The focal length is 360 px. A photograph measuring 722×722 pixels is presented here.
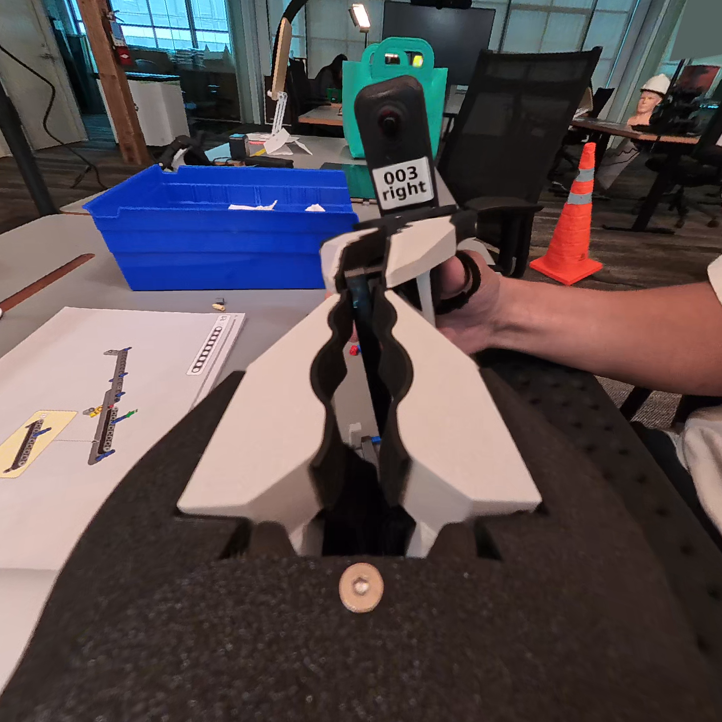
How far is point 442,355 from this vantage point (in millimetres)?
101

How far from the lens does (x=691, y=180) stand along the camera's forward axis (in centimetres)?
272.5

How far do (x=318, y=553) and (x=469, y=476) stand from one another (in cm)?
16.9

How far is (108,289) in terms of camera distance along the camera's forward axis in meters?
0.432

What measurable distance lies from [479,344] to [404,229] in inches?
6.56

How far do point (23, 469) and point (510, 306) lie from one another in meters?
0.364

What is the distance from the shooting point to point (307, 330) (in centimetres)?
11.2

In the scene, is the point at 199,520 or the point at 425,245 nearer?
the point at 199,520

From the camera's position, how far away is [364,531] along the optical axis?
0.221 metres

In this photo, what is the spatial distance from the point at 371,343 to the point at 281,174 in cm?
49.8

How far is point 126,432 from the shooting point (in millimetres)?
270

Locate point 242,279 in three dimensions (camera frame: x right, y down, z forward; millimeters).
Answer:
(-144, -100, 433)

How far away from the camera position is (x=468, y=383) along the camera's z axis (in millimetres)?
92

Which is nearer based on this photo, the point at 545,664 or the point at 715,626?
the point at 545,664

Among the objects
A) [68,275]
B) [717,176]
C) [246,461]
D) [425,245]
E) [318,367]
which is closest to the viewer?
[246,461]

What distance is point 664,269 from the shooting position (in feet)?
7.444

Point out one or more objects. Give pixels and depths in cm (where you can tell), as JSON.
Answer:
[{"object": "open instruction booklet", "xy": [79, 396], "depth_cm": 29.4}, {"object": "long black lego beam", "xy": [372, 378]}, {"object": "grey table", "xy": [4, 262], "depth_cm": 47.2}, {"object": "blue bin", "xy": [226, 230], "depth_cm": 38.7}]

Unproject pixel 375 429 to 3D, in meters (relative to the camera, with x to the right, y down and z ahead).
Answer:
(0.012, 0.053, 0.287)
